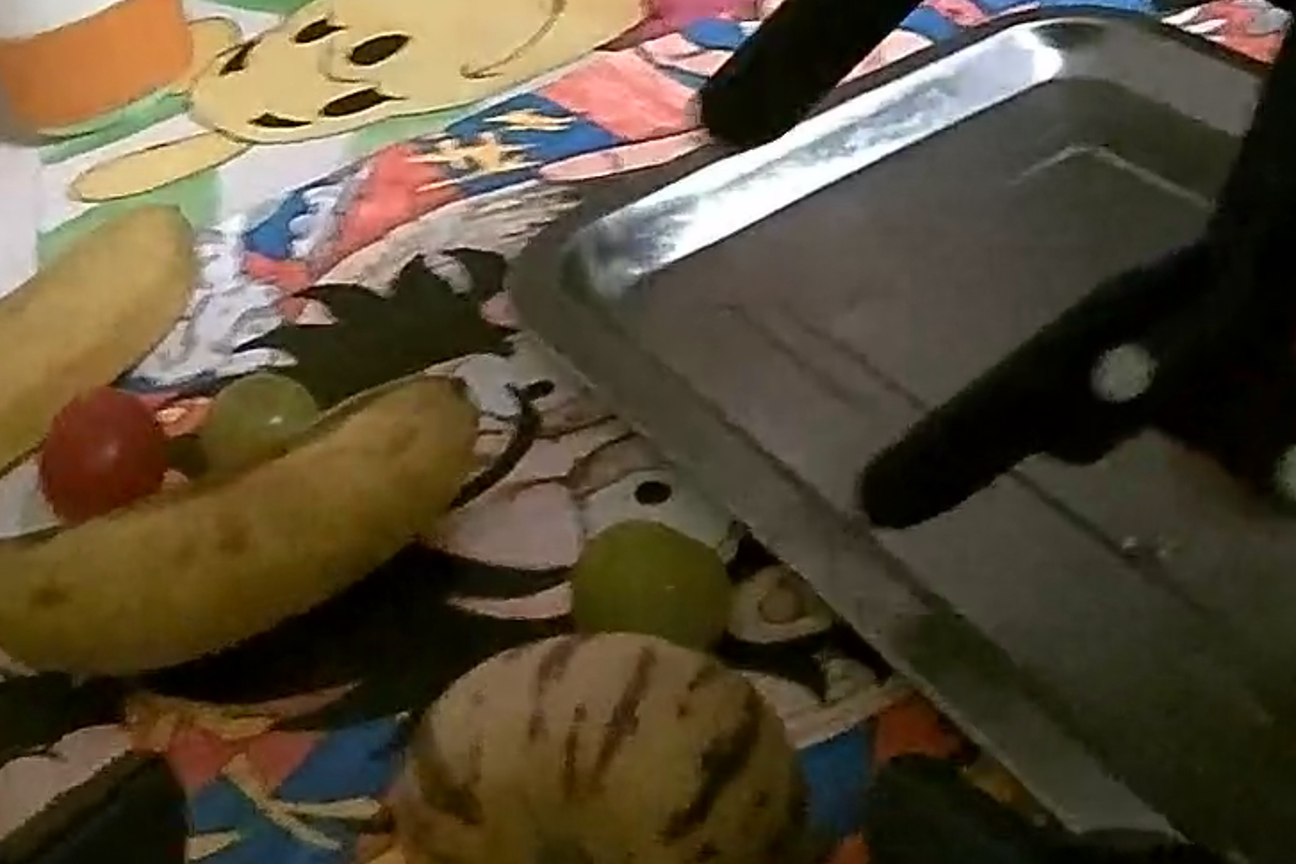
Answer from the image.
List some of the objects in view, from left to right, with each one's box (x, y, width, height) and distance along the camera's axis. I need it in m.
- red grape: [37, 388, 131, 134], 0.272 m
- green grape: [200, 372, 121, 104], 0.273 m
- green grape: [572, 518, 159, 134], 0.211 m

